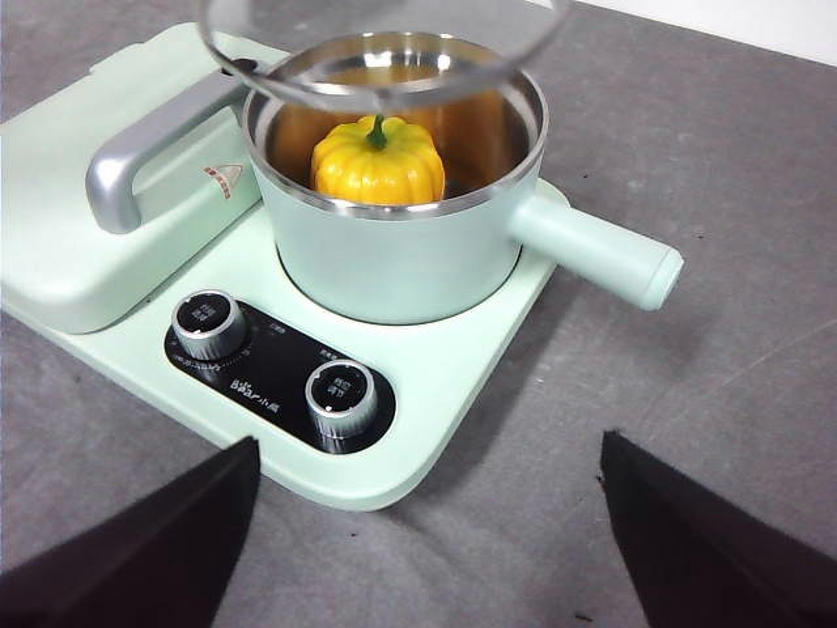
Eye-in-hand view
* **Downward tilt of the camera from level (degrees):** 52
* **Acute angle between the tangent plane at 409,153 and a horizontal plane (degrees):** 12
